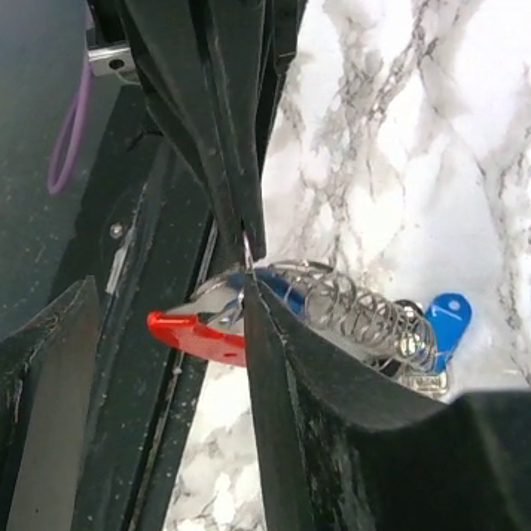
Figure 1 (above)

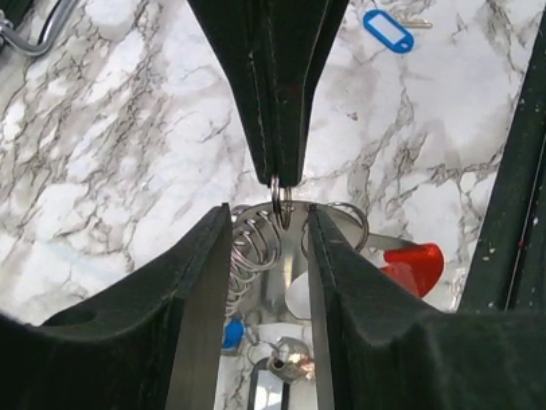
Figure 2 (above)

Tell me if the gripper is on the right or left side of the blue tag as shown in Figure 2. Left.
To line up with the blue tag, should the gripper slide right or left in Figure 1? Right.
